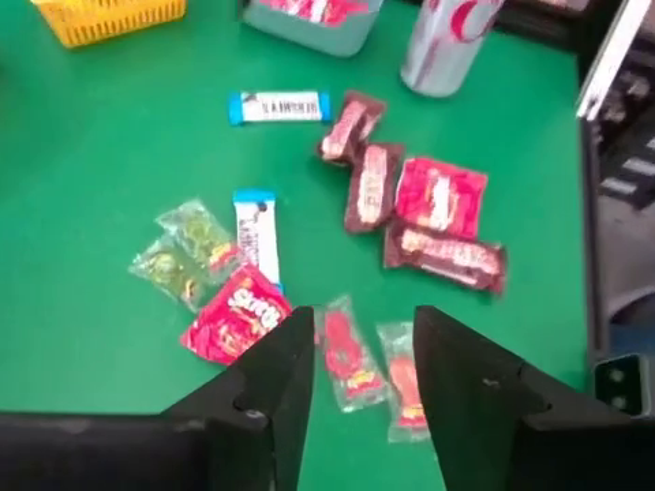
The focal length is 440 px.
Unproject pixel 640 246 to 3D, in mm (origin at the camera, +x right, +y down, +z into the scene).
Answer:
(976, 3, 1416)

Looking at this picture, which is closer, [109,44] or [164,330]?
[164,330]

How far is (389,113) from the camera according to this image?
0.438 meters

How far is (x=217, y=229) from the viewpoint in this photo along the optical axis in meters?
0.335

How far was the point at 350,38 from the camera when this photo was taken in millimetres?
442

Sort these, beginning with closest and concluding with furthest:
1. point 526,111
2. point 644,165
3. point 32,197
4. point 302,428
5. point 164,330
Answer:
point 302,428
point 164,330
point 32,197
point 526,111
point 644,165

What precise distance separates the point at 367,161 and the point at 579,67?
1.133 feet

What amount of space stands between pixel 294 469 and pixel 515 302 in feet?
1.035

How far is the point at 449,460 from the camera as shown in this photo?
82 millimetres

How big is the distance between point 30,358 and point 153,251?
0.339ft

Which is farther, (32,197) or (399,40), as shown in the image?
(399,40)

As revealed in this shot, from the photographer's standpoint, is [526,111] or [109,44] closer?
[109,44]

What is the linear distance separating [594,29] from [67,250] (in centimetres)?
59.1

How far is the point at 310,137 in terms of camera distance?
0.405 metres

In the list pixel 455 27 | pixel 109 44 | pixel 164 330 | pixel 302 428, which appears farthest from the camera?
pixel 109 44

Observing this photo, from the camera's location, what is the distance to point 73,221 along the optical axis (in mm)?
320

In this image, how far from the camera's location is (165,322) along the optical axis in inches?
11.66

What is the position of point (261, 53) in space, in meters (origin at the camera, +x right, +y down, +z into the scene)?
(-0.069, -0.197, 0.452)

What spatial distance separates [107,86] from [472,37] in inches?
13.07

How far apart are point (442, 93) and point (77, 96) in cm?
34.5

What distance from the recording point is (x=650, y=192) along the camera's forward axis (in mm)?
655

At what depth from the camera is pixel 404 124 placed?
434mm

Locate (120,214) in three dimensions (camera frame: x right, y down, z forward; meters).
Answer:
(-0.159, -0.024, 0.331)
